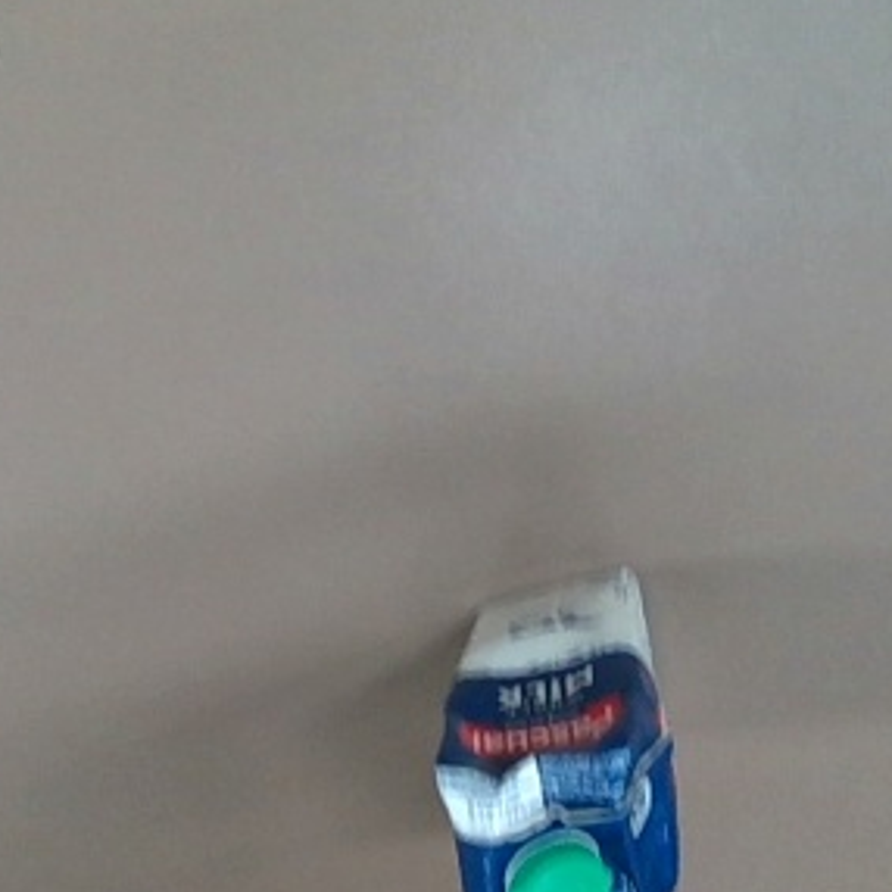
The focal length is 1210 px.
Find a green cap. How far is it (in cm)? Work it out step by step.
Location: (556, 887)
Edge pixels: (509, 885), (612, 885)
Span in pixels = 612 − 509 = 103 px
True span ≈ 3.3 cm
Depth = focal length × true span / span in pixels = 1210 × 3.3 / 103 = 38.8 cm
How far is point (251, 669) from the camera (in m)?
0.59
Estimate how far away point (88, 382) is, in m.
0.56
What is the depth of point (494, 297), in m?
0.53
